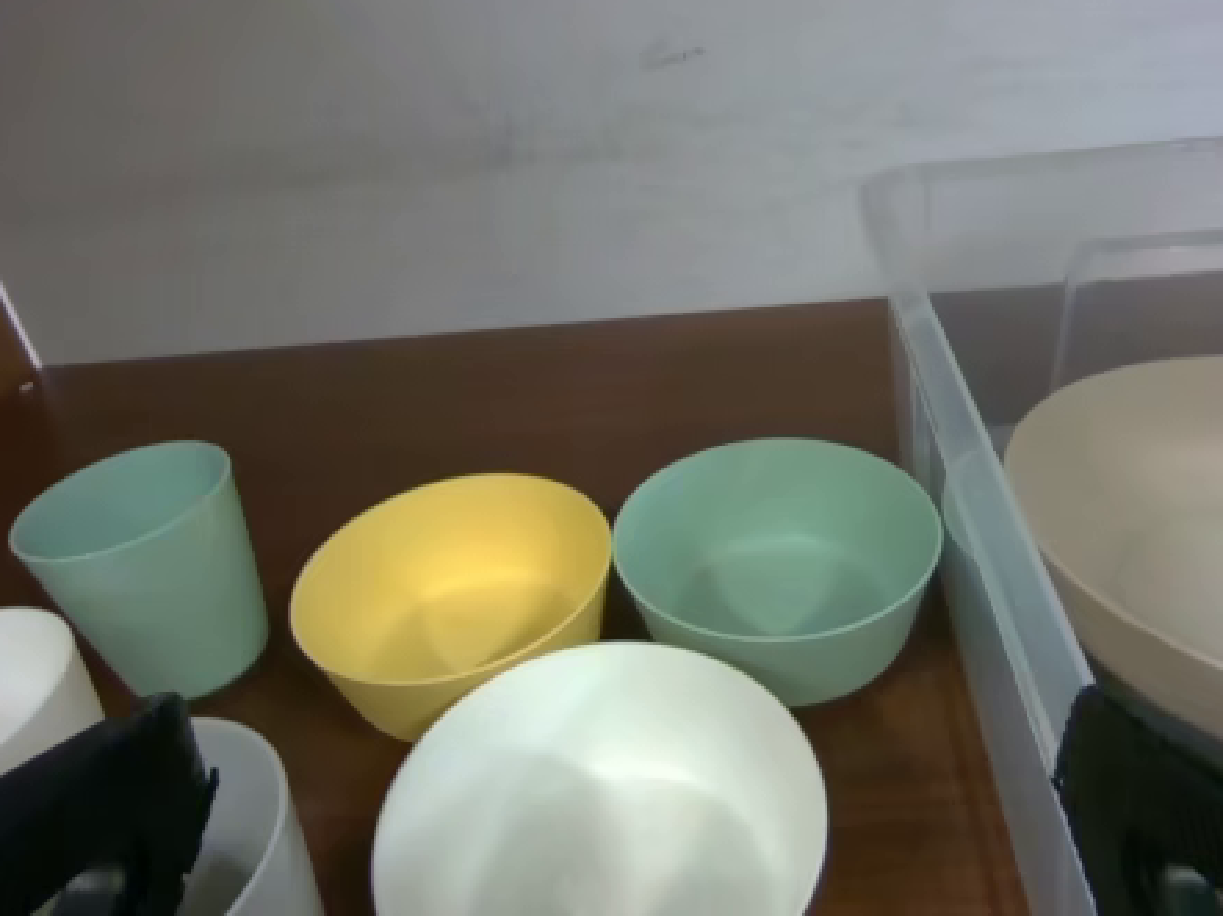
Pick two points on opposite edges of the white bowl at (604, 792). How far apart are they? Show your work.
Physical span ≈ 11.8 cm
Opposite edges: (397, 779), (820, 779)
Span in pixels = 820 − 397 = 423 px
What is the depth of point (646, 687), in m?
0.283
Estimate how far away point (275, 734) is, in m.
0.333
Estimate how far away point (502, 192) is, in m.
0.601
